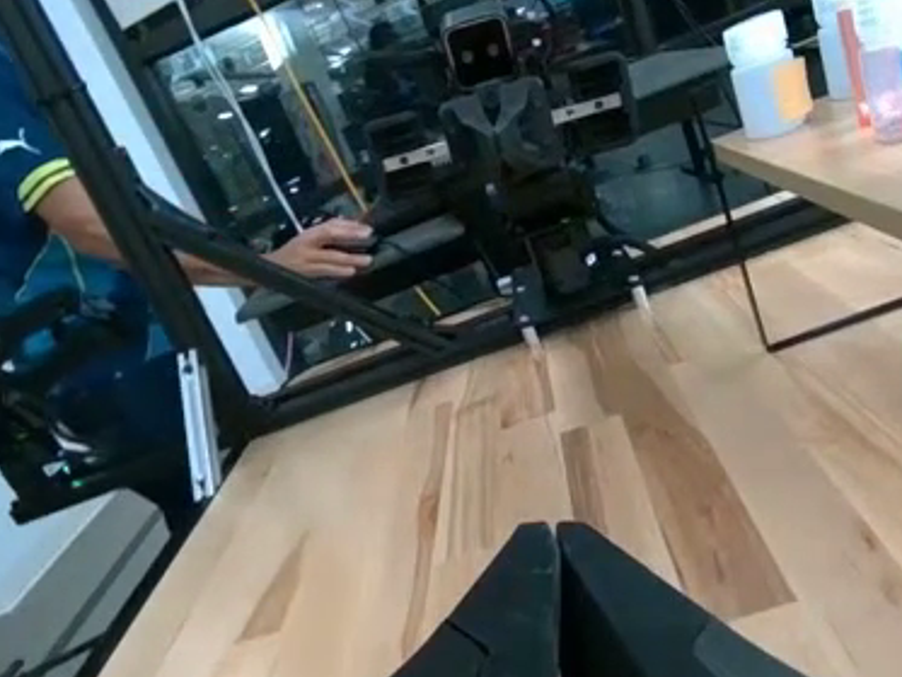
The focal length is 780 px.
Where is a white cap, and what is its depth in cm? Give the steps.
Pixel: (755, 39)
Edge pixels: (726, 48), (786, 31)
Apparent size = sqrt((786 - 726)^2 + (48 - 31)^2) = 62 px
Physical size: about 3.2 cm
Distance = focal length * physical size / apparent size = 780 * 3.2 / 62 = 40.3 cm
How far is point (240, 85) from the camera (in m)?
3.581
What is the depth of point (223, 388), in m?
0.766
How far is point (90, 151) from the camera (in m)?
0.668
